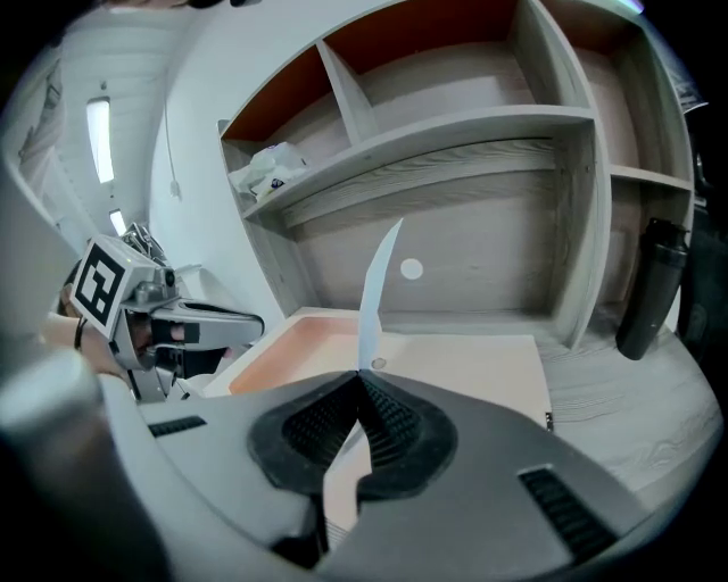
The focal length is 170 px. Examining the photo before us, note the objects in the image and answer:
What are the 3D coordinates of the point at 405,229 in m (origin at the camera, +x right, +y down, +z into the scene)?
(0.088, -0.122, 0.336)

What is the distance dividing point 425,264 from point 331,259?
24.1 cm

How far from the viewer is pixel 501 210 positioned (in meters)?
0.24

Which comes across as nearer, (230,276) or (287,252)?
(287,252)

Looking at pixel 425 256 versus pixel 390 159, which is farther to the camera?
pixel 425 256

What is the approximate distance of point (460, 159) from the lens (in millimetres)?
223

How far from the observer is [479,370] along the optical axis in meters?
0.22

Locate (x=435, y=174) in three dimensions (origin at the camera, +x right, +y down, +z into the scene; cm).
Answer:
(12.6, -19.9, 25.4)

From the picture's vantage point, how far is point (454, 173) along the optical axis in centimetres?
24.0

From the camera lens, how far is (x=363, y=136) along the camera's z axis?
185 mm

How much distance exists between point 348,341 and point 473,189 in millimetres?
397

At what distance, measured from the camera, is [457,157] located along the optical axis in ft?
0.73

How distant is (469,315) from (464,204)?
0.23 metres

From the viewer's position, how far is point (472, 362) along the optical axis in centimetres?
23.9

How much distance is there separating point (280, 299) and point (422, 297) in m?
0.36

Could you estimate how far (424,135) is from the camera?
0.16 m

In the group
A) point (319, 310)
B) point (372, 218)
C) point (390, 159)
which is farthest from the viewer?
point (319, 310)

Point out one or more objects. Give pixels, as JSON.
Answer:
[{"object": "sheet", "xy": [374, 297]}, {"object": "black bottle", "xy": [651, 284]}]
